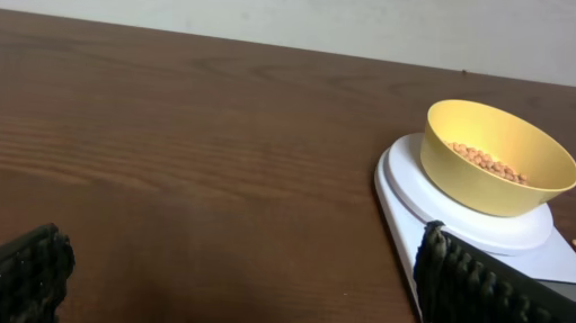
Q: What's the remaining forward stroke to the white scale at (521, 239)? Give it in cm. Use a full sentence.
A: In the pointing direction, the distance still to close between the jaws and the white scale at (521, 239) is 15 cm.
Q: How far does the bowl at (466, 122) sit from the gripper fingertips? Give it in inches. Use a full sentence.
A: The Euclidean distance from the gripper fingertips to the bowl at (466, 122) is 13 in.
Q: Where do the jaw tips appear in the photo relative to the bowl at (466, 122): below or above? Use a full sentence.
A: In the photo, the jaw tips are below the bowl at (466, 122).
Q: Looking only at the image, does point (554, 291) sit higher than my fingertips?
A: No.
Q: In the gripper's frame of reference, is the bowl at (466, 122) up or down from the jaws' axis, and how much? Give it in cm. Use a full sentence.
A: The gripper's vertical error to the bowl at (466, 122), expressed in its own frame, is 8 cm down.
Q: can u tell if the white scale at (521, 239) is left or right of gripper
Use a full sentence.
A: Compared with the jaws, the white scale at (521, 239) is off to the right.
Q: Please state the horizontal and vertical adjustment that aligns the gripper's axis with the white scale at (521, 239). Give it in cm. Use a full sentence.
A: In the tool frame, pointing the fingers straight at the white scale at (521, 239) calls for a shift of 22 cm to the right and 14 cm down.
